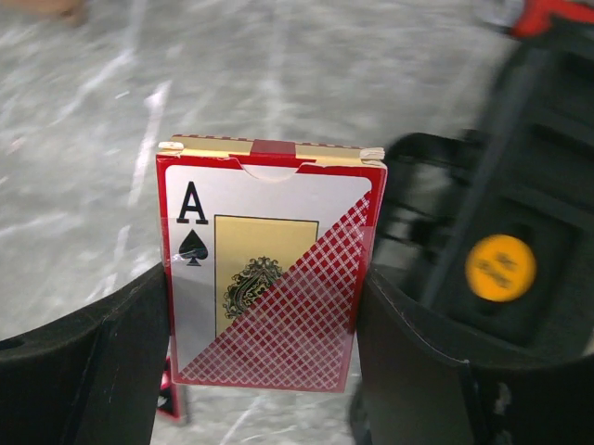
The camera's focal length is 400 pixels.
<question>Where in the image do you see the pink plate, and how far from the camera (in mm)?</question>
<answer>The camera can't see the pink plate from here.</answer>
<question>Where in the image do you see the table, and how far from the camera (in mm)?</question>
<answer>(19, 139), 297 mm</answer>
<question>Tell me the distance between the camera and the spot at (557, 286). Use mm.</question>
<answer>287 mm.</answer>
